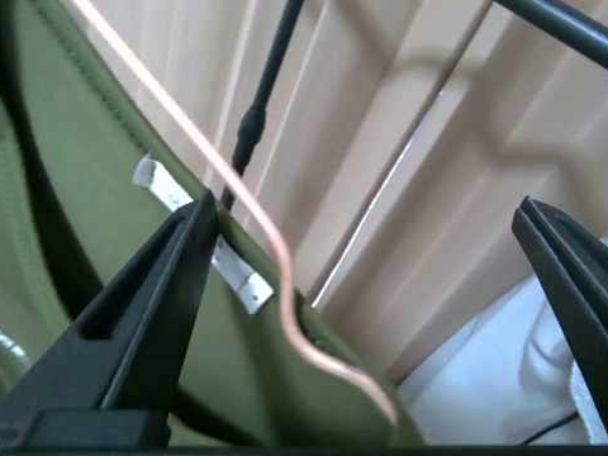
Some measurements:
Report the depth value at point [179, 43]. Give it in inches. ~34.5 in.
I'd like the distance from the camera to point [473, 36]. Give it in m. ~0.481 m.
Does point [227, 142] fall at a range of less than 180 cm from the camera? Yes.
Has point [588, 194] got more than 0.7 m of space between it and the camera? No.
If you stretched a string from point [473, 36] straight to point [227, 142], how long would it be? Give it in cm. ~57.8 cm.
